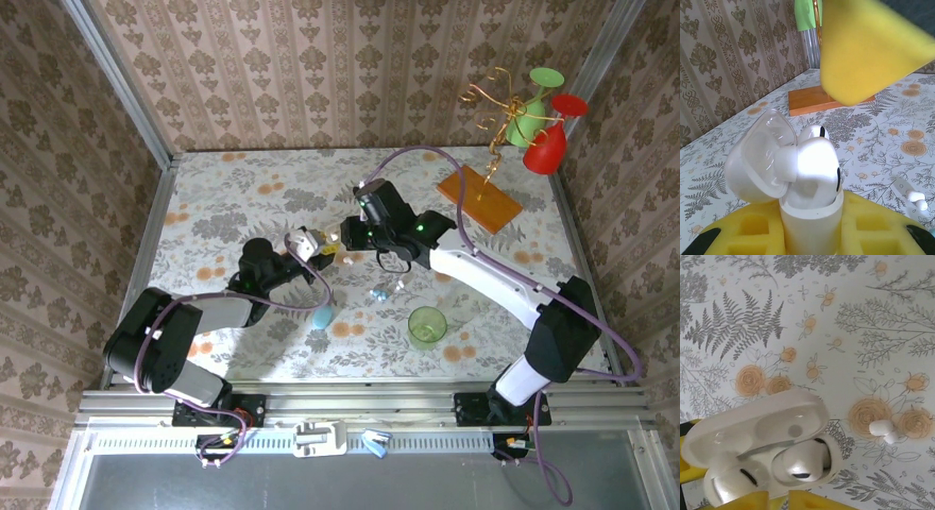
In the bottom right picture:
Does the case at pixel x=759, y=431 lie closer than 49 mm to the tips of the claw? yes
